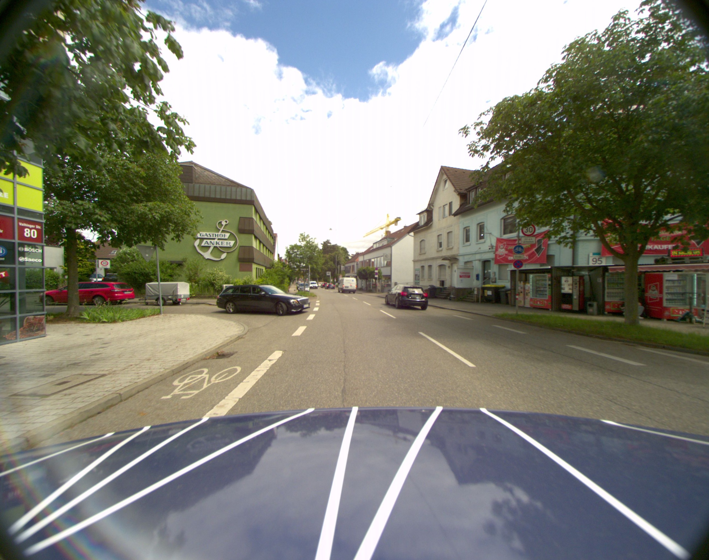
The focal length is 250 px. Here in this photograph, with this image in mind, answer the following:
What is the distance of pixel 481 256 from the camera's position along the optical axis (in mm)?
19937

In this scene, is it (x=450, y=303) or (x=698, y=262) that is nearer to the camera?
(x=698, y=262)

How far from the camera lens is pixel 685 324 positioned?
9.79m

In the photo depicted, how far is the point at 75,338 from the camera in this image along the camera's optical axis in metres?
7.66

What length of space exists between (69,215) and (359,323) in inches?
436

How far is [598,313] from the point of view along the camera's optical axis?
38.9 ft

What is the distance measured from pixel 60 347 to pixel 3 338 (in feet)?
4.83

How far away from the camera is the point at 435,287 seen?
23959 millimetres

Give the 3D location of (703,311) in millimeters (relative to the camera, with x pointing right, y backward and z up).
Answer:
(12903, -9236, -1072)

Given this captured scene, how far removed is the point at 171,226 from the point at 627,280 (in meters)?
17.9

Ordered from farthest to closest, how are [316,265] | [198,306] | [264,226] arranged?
1. [264,226]
2. [316,265]
3. [198,306]

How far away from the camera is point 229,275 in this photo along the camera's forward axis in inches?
963

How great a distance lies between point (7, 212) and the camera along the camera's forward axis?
6.34 metres

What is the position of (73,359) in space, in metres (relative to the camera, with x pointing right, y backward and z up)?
(-6.56, -5.78, -1.79)

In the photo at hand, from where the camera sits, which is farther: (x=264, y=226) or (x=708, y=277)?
(x=264, y=226)

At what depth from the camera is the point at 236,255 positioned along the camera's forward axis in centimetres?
2454

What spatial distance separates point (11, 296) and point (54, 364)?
278 cm

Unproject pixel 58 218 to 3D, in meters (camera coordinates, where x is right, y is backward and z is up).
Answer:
(-10.40, -8.72, 2.27)

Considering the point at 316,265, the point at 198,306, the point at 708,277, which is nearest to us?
the point at 708,277

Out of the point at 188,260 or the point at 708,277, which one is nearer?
the point at 708,277

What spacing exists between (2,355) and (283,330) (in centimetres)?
662

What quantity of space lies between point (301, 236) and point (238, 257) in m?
7.29

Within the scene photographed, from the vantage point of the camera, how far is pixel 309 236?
28510 mm
